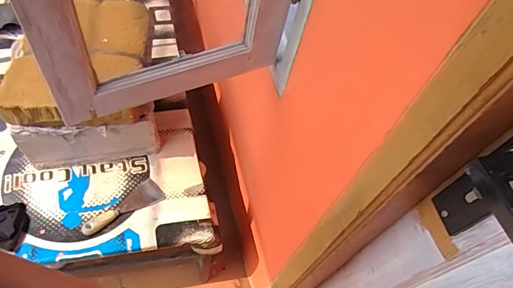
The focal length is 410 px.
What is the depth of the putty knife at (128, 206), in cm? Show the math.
Edge pixels: (81, 232), (159, 187)
Actual size across the view ≈ 21.5 cm
Apparent size = √((159 − 81)² + (232 − 187)²) = 90 px
Distance = focal length × actual size ÷ apparent size = 410 × 21.5 ÷ 90 = 97.9 cm
